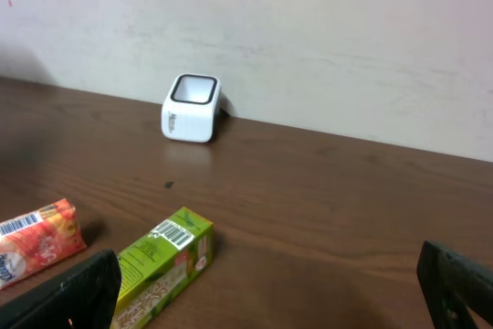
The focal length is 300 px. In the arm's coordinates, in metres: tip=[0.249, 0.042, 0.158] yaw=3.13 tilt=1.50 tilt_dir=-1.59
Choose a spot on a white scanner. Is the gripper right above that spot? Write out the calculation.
White scanner: pixel (191, 101)
Where the gripper would land: below the image
Offset right in the image: about -0.116 m
Offset up in the image: about 0.409 m
Image right, in the arm's axes = (cos(yaw), sin(yaw)) = (cos(3.13), sin(3.13)) = (-1.000, 0.012)
Image up, in the arm's axes = (-sin(yaw), cos(yaw)) = (-0.012, -1.000)
Move = offset right * image right + offset up * image up = -0.116 * (-1.000, 0.012) + 0.409 * (-0.012, -1.000) = (0.111, -0.410) m
Target = tip + move = (0.249, 0.042) + (0.111, -0.410) = (0.360, -0.368) m
Distance to move = sqrt(0.111^2 + (-0.410)^2) = 0.425 m
Lined up (within 0.02 m)? 0.425 >= 0.02, so no
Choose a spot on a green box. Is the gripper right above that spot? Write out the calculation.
Green box: pixel (165, 260)
Where the gripper would land: below the image
Offset right in the image: about -0.066 m
Offset up in the image: about 0.092 m
Image right, in the arm's axes = (cos(yaw), sin(yaw)) = (cos(3.13), sin(3.13)) = (-1.000, 0.012)
Image up, in the arm's axes = (-sin(yaw), cos(yaw)) = (-0.012, -1.000)
Move = offset right * image right + offset up * image up = -0.066 * (-1.000, 0.012) + 0.092 * (-0.012, -1.000) = (0.065, -0.093) m
Target = tip + move = (0.249, 0.042) + (0.065, -0.093) = (0.314, -0.051) m
Distance to move = sqrt(0.065^2 + (-0.093)^2) = 0.113 m
Lined up (within 0.02 m)? 0.113 >= 0.02, so no
